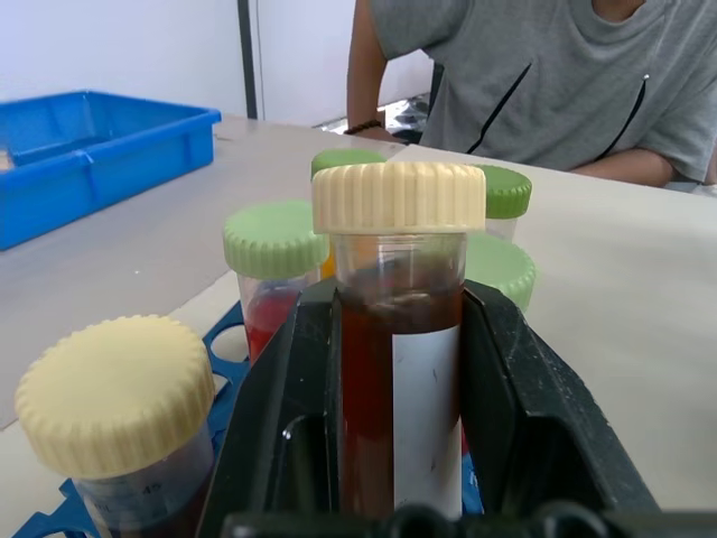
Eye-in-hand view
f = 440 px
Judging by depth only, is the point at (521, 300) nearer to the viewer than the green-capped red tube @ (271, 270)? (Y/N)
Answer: Y
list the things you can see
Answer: capped tubes, blue rack, blue bin, black gripper, table, person in grey top
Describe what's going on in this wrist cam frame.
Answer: A black gripper is around a clear tube with a cream screw cap, dark red contents and a white label. More capped tubes stand around it, at least some of them in a blue rack on a pale table. Behind them are a blue plastic bin and a person in a grey top.
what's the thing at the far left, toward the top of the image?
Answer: a blue plastic bin
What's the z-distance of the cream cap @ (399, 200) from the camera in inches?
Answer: ~2.8 inches
